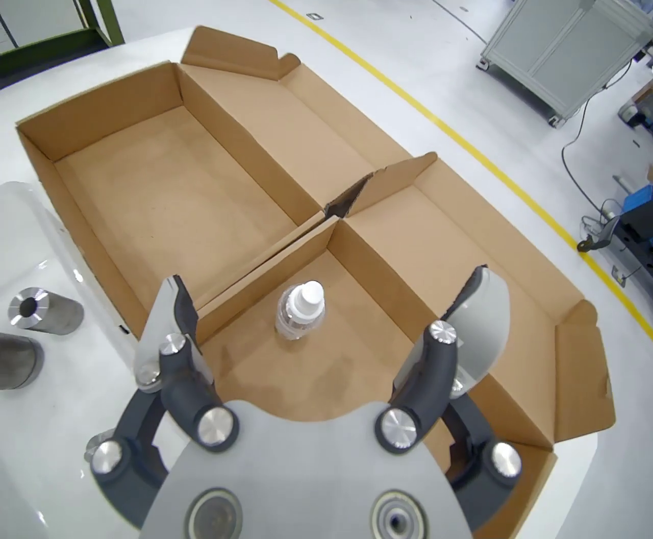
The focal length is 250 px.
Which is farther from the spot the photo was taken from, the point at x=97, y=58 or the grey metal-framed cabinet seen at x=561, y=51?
grey metal-framed cabinet seen at x=561, y=51
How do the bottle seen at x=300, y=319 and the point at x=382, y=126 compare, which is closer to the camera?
bottle seen at x=300, y=319
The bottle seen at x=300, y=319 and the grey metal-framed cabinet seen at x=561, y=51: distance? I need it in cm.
263.4
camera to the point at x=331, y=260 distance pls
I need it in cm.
31.9
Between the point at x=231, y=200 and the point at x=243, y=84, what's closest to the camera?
point at x=231, y=200
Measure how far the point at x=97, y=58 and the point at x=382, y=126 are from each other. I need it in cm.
133.3
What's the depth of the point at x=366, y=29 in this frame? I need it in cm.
187.2
